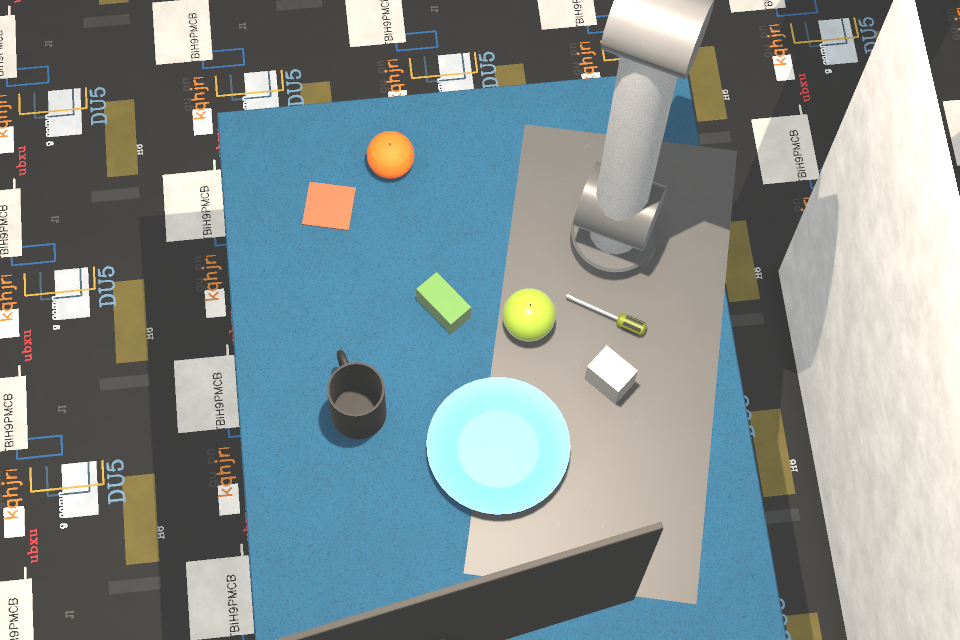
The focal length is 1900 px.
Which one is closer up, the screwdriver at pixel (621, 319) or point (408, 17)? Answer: screwdriver at pixel (621, 319)
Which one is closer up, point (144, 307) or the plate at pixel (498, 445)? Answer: plate at pixel (498, 445)
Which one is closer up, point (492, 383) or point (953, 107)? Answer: point (492, 383)
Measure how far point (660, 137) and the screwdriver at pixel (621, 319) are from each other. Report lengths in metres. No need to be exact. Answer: 0.4
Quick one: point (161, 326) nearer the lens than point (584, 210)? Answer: No
